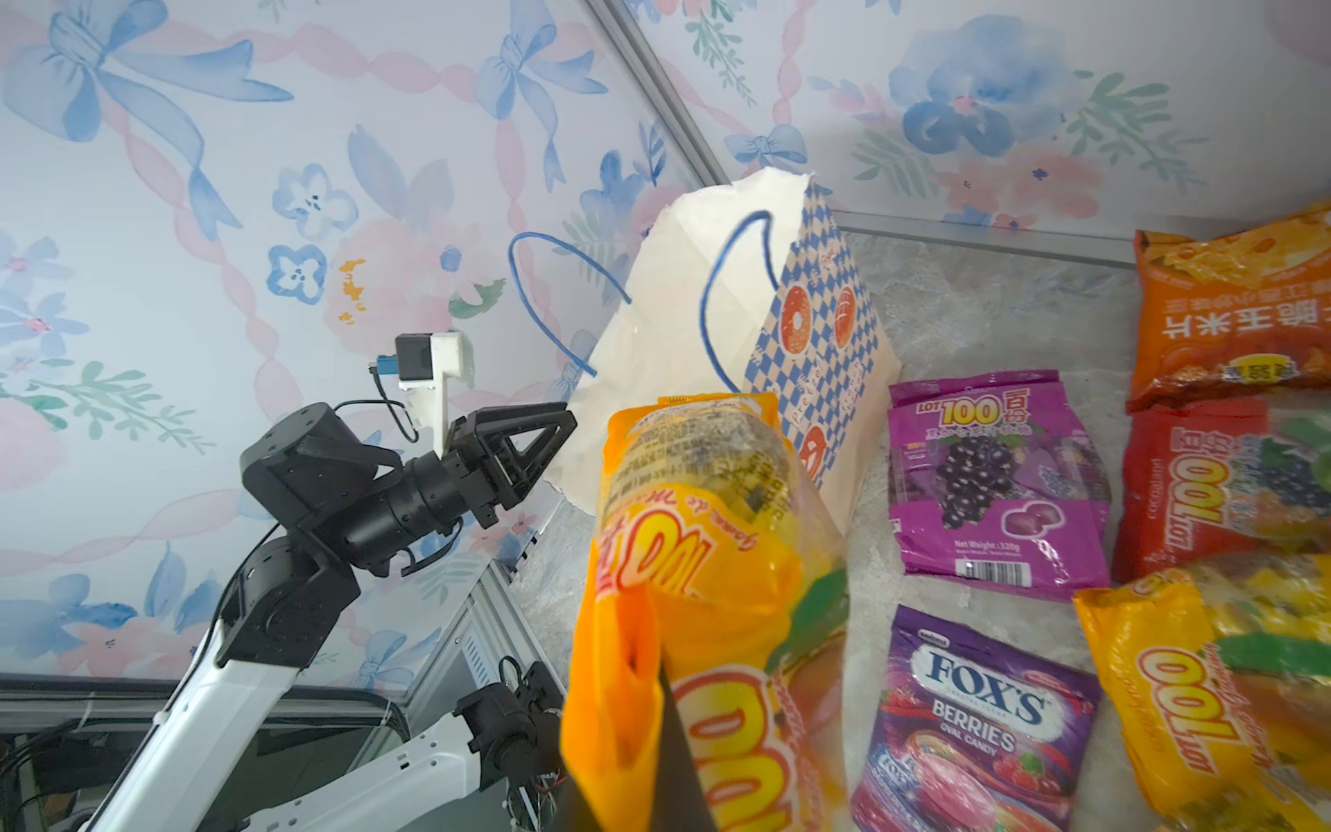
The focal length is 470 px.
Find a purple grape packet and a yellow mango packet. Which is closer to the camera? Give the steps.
Purple grape packet: at (1000, 483), depth ≈ 38.1 cm
Yellow mango packet: at (686, 550), depth ≈ 8.9 cm
Compare the depths: 8.9 < 38.1
Closer: yellow mango packet
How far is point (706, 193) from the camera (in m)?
0.43
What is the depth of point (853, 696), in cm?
43.9
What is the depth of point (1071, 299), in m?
0.46
